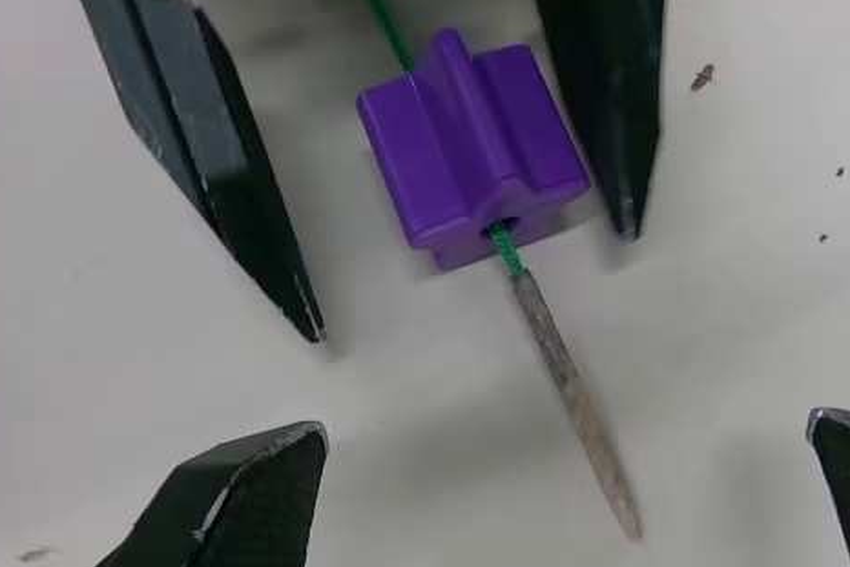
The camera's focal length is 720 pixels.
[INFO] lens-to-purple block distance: 116 mm
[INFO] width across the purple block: 32 mm
